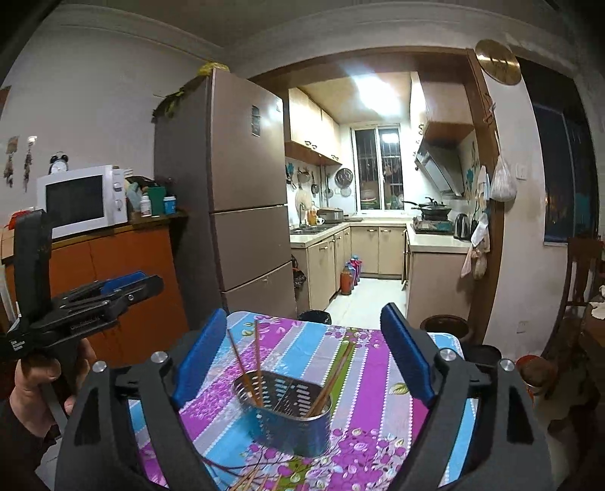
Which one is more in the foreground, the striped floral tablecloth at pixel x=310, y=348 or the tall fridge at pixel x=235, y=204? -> Looks like the striped floral tablecloth.
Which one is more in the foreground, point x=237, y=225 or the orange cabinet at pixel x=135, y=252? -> Looks like the orange cabinet at pixel x=135, y=252.
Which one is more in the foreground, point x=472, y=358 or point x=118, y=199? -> Looks like point x=118, y=199.
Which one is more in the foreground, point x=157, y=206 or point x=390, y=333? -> Looks like point x=390, y=333.
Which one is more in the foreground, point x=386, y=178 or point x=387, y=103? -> Looks like point x=387, y=103.
